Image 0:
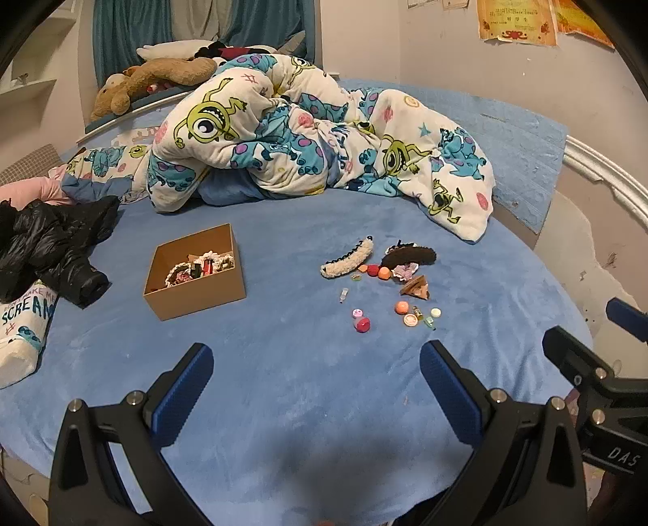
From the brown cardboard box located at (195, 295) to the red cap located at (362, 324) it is 31.2 cm.
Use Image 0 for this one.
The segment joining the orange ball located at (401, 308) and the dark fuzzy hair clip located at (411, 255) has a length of 13.3 cm.
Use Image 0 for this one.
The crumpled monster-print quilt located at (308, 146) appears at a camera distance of 74.1 cm.
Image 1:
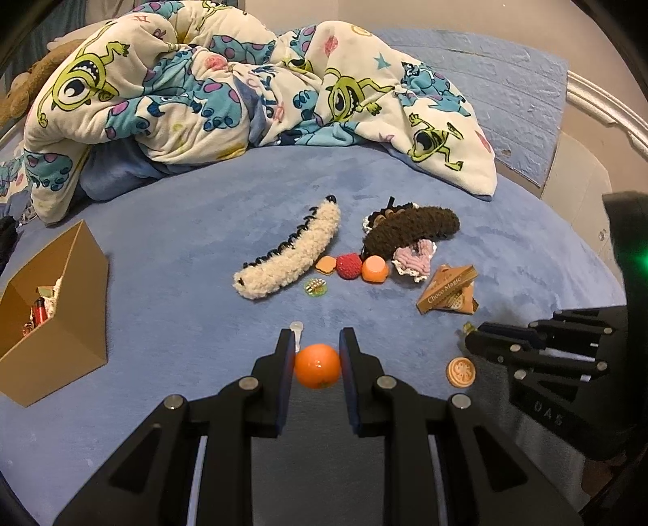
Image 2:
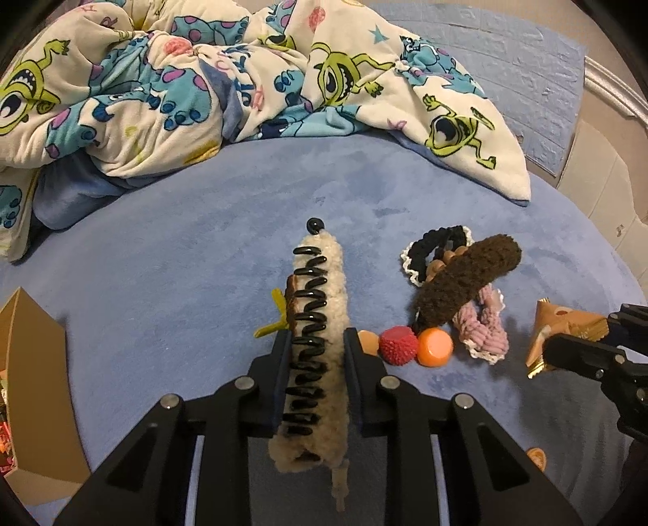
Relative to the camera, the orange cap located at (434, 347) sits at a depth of 13.4 cm.
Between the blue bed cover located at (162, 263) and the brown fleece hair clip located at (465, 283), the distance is 26.2 cm.
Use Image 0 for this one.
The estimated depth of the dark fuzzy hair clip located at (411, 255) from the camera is 49.0 cm.
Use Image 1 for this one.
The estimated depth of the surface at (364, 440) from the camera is 13.2 cm.
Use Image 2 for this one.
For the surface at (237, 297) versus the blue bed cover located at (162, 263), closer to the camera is the surface at (237, 297).
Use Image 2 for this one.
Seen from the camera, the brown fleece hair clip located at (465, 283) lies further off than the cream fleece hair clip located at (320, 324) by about 2.4 cm.
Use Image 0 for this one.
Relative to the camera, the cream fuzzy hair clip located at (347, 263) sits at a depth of 49.8 cm.
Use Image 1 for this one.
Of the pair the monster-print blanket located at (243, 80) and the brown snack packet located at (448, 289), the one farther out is the monster-print blanket.
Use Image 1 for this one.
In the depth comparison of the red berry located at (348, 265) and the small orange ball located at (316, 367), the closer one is the small orange ball.
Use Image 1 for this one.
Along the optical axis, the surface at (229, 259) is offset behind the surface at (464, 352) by 8.8 cm.
